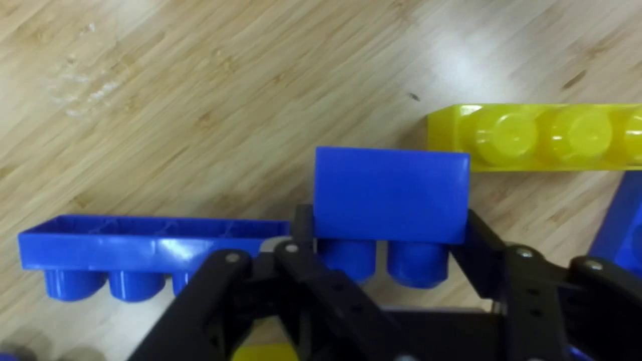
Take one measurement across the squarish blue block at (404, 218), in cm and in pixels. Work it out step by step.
Actual size ~ 6.2 cm
Edges: (314, 214), (465, 221)
Apparent size = sqrt((465 - 314)**2 + (221 - 214)**2) = 151 px
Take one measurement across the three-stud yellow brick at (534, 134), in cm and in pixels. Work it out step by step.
Actual size ~ 2.9 cm
Edges: (534, 104), (534, 170)
Apparent size = 170 - 104 = 66 px
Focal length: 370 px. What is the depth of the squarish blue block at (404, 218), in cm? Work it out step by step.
Depth = focal length * actual size / apparent size = 370 * 6.2 / 151 = 15.2 cm
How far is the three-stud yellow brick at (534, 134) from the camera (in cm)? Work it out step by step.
Depth = focal length * actual size / apparent size = 370 * 2.9 / 66 = 16.3 cm
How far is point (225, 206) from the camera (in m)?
0.204
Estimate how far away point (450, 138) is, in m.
0.172
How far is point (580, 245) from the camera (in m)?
0.218
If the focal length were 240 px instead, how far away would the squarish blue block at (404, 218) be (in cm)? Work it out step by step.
Depth = focal length * actual size / apparent size = 240 * 6.2 / 151 = 9.9 cm
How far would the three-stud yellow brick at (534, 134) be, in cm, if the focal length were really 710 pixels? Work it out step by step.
Depth = focal length * actual size / apparent size = 710 * 2.9 / 66 = 31.2 cm
